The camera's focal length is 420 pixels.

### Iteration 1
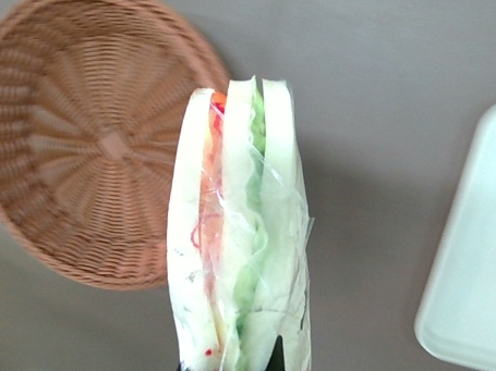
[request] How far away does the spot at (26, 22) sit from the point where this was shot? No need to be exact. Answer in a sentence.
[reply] The distance between the lens and the spot at (26, 22) is 0.40m.
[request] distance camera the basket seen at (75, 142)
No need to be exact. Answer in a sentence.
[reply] The camera sees the basket seen at (75, 142) at a depth of 0.46m.

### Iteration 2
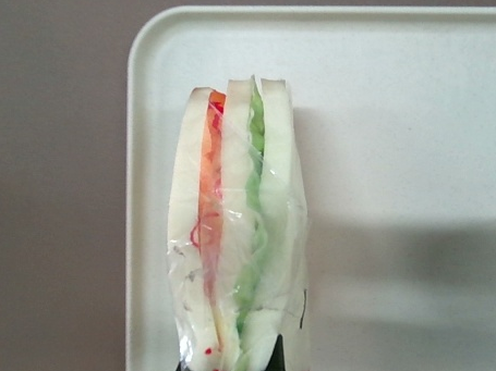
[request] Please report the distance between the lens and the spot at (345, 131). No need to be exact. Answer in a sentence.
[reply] The estimated depth of the spot at (345, 131) from the camera is 0.23m.
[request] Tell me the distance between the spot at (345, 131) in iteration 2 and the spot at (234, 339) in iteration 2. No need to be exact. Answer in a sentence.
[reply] The distance of the spot at (345, 131) in iteration 2 from the spot at (234, 339) in iteration 2 is about 0.14m.
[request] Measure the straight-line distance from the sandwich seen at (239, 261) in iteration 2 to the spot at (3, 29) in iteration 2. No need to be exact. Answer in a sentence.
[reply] The actual distance between the sandwich seen at (239, 261) in iteration 2 and the spot at (3, 29) in iteration 2 is close to 0.23m.
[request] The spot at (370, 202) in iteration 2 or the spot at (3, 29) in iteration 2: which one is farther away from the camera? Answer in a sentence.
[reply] Between the spot at (370, 202) in iteration 2 and the spot at (3, 29) in iteration 2, the greater distance from the camera belongs to the spot at (3, 29) in iteration 2.
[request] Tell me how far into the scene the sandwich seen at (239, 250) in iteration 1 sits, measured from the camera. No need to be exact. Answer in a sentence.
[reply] From where the picture was taken, the sandwich seen at (239, 250) in iteration 1 is about 0.14m away.
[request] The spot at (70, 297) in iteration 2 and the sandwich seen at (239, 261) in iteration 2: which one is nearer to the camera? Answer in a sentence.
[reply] Measured from the camera, the closer of the spot at (70, 297) in iteration 2 and the sandwich seen at (239, 261) in iteration 2 is the sandwich seen at (239, 261) in iteration 2.
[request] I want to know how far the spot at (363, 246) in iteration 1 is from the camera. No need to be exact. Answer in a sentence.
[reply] The distance between the lens and the spot at (363, 246) in iteration 1 is 0.43m.
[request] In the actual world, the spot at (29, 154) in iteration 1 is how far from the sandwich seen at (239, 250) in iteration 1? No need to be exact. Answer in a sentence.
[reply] From the spot at (29, 154) in iteration 1 to the sandwich seen at (239, 250) in iteration 1 it is 0.42m.
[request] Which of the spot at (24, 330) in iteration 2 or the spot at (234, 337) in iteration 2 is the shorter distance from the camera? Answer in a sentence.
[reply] Of the spot at (24, 330) in iteration 2 and the spot at (234, 337) in iteration 2, the camera is closer to the spot at (234, 337) in iteration 2.
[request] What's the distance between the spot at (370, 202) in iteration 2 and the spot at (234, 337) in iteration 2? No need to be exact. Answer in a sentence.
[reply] The 3D distance between the spot at (370, 202) in iteration 2 and the spot at (234, 337) in iteration 2 comes to 0.13m.
